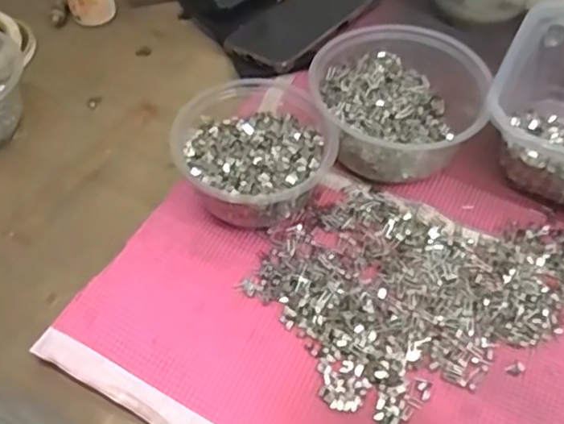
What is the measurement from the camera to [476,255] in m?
0.459

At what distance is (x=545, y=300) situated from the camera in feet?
1.441

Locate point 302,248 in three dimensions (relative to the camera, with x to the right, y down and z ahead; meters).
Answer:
(0.014, 0.026, 0.462)

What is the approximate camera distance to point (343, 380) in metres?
0.402

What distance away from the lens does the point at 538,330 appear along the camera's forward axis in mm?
427

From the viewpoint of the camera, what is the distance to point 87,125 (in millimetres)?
544

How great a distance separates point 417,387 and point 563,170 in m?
0.189

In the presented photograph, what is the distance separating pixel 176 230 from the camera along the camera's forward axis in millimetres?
473

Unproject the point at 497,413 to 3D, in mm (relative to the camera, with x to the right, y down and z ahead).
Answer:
(132, 124, 395)

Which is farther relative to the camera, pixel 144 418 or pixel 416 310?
pixel 416 310

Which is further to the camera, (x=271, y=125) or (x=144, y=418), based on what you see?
(x=271, y=125)

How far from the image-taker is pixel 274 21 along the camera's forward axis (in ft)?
2.683

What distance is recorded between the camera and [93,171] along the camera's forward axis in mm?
517

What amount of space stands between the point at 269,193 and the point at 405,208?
11.5cm

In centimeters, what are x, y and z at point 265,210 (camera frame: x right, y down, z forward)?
(-1.1, -0.1, 44.8)

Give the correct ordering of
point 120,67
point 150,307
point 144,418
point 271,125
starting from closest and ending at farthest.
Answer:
point 144,418 → point 150,307 → point 271,125 → point 120,67

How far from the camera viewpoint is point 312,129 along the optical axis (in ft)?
1.535

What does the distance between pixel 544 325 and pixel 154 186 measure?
0.987 feet

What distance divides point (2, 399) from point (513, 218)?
381 millimetres

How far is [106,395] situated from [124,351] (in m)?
0.029

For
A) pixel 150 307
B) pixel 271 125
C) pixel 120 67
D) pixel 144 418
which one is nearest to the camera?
pixel 144 418

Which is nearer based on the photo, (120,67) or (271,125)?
(271,125)
